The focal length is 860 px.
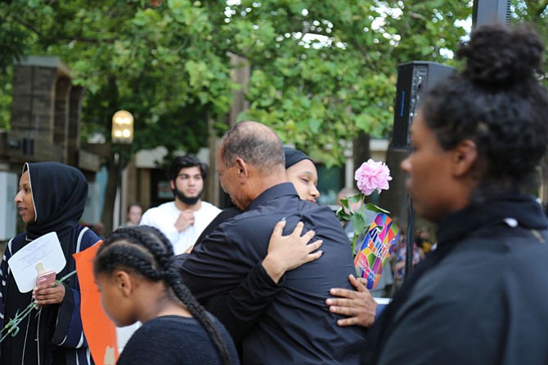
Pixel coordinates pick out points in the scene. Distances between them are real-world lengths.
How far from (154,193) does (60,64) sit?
1875 centimetres

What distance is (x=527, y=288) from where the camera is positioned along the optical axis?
5.35ft

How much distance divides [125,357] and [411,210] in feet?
9.52

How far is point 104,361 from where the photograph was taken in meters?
3.63

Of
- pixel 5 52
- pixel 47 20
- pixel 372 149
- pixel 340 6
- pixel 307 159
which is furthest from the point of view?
pixel 372 149

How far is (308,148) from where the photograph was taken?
1409 centimetres

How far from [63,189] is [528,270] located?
10.9 feet

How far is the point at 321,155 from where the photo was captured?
14547mm

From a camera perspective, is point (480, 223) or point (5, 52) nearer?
point (480, 223)

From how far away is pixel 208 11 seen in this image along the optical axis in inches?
478

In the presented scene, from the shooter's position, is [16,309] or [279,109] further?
[279,109]

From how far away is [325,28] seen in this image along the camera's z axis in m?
12.3

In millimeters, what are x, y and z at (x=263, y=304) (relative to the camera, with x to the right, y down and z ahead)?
(-36, 434, 3062)

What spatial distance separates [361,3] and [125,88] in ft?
42.9

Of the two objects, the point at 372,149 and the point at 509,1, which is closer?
the point at 509,1

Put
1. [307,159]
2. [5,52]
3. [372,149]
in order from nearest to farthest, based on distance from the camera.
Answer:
[307,159] → [5,52] → [372,149]

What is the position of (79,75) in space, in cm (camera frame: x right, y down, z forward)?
(-335, -185, 1481)

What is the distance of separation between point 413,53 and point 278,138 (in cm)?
922

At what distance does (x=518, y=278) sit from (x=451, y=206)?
0.21 m

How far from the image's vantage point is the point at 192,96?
22.7 metres

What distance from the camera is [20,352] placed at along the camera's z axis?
4.40 metres

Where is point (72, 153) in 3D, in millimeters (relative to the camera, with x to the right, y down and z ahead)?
(-5581, -792, 23781)

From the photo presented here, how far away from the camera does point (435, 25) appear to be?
38.2 feet
